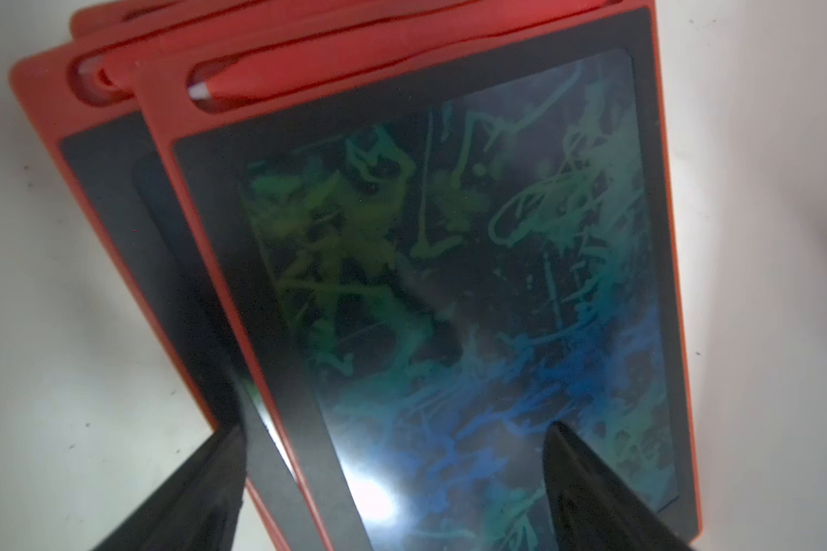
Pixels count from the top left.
The along-axis distance from the fingertips to the top red-framed writing tablet located at x=451, y=278 works out to 0.027 m.
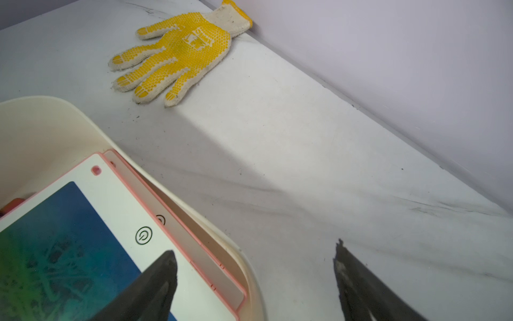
The along-axis distance from the fingertips to the yellow-dotted glove located at x=177, y=53 works out to 0.250 m.
